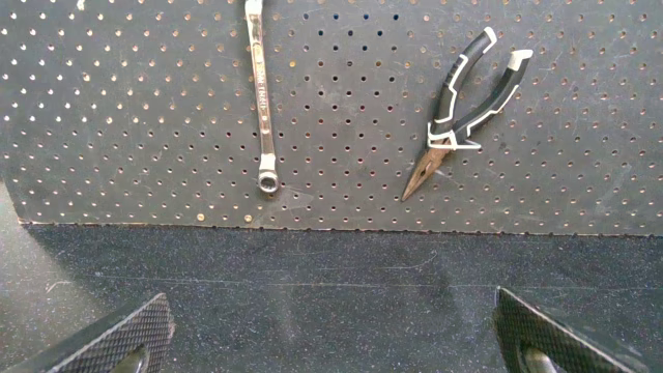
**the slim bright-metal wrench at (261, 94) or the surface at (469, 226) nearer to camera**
slim bright-metal wrench at (261, 94)

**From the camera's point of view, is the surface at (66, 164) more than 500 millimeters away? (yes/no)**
no

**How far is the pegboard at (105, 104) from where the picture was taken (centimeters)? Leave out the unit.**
32.4

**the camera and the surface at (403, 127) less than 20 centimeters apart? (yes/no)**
no

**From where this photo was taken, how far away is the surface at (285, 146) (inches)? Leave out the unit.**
13.1

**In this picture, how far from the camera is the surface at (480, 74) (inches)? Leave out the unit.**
11.9

